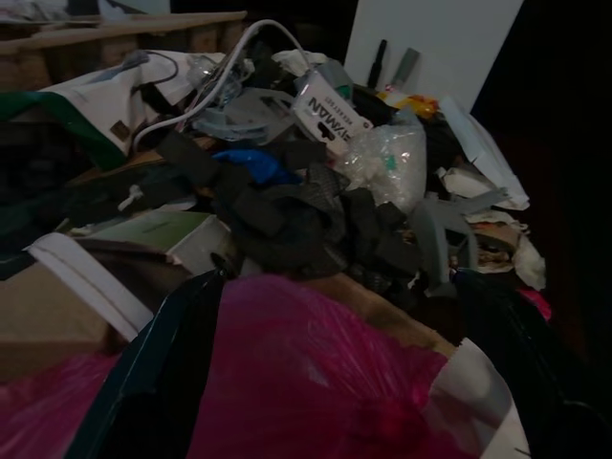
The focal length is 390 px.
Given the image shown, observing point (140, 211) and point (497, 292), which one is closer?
point (497, 292)

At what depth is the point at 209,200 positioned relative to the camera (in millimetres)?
326

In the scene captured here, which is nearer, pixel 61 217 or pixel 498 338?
pixel 498 338

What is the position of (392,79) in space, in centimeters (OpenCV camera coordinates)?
(18.8, -30.9, 82.3)

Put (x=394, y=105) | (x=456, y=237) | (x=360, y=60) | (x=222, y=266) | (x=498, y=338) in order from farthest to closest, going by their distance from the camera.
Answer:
(x=360, y=60) > (x=394, y=105) > (x=456, y=237) > (x=222, y=266) > (x=498, y=338)

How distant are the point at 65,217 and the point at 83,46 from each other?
0.610ft

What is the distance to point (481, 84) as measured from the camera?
0.725m

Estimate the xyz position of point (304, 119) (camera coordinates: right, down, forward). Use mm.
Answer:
(0, -108, 395)

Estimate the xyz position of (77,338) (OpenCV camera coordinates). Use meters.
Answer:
(-0.144, 0.073, 0.245)

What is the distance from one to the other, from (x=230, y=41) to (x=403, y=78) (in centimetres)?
41.4

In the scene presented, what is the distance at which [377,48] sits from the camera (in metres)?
0.808

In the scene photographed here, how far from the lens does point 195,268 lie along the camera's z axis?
0.212 m

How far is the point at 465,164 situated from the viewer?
1.640ft

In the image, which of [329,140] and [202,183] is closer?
[202,183]

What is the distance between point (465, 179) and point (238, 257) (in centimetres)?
33.0

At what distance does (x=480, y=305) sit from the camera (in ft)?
0.314

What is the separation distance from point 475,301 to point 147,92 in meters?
0.395

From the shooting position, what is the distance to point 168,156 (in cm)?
24.7

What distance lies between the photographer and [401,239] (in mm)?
292

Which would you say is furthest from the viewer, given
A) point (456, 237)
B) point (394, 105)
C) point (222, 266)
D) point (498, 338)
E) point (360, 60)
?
point (360, 60)

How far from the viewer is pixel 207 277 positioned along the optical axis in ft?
0.329

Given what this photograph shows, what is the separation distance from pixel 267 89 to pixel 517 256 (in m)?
0.312

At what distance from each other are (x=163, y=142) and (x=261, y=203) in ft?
0.241
